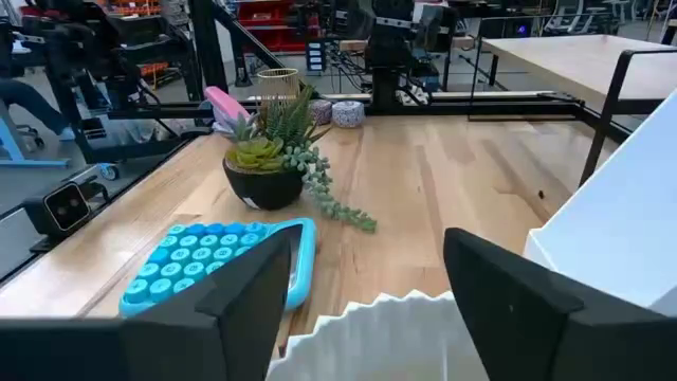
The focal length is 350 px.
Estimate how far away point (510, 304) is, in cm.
7.2
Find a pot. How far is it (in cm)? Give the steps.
Pixel: (267, 191)
Endpoints: (230, 182), (300, 193)
Span in the image = √((300 - 230)² + (193 - 182)²) = 71 px
True span ≈ 8.1 cm
Depth = focal length · true span / span in the image = 350 · 8.1 / 71 = 39.9 cm
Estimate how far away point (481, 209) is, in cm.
39.2
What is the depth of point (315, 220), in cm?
38.8
